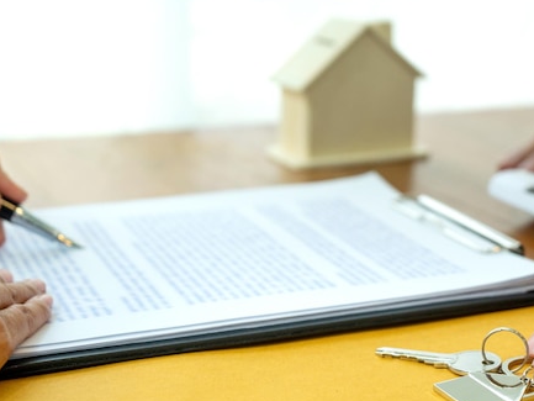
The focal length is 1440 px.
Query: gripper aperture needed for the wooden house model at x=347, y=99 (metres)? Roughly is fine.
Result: About 0.11 metres
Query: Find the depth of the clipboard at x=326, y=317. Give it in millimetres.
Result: About 672 millimetres
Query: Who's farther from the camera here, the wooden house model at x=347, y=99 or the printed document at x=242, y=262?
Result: The wooden house model
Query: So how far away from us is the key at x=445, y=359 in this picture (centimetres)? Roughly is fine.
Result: About 64 centimetres
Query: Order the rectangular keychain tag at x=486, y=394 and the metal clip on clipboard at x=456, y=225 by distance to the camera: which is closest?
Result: The rectangular keychain tag
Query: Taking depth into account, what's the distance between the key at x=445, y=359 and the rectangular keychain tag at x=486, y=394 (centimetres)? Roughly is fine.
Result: About 4 centimetres
